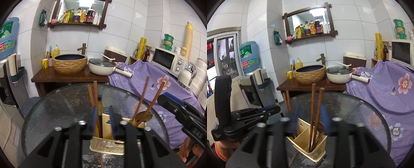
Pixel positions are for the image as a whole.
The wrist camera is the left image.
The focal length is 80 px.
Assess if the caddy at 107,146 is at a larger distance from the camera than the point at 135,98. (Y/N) N
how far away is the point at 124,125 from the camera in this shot 7.5 centimetres
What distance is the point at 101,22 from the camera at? 79.2 centimetres
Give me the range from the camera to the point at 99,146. 18.2 centimetres
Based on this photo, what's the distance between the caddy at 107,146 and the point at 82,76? 64.8 centimetres
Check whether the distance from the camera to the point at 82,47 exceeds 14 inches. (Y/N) Y
